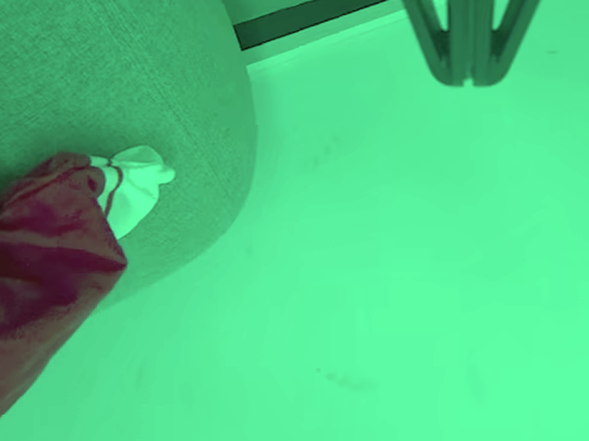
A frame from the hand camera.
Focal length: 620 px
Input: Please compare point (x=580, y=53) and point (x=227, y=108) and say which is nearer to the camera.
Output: Point (x=227, y=108).
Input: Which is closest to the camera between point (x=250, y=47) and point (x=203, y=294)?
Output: Point (x=203, y=294).
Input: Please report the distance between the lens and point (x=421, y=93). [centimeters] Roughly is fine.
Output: ~67 centimeters.
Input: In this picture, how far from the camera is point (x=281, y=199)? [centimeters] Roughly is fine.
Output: ~66 centimeters.
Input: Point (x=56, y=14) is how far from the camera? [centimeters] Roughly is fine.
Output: ~27 centimeters.
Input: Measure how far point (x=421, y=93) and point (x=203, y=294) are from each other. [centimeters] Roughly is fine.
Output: ~30 centimeters.
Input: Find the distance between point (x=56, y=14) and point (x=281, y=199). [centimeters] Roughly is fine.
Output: ~40 centimeters.
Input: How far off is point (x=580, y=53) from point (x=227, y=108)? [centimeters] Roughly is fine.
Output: ~45 centimeters.
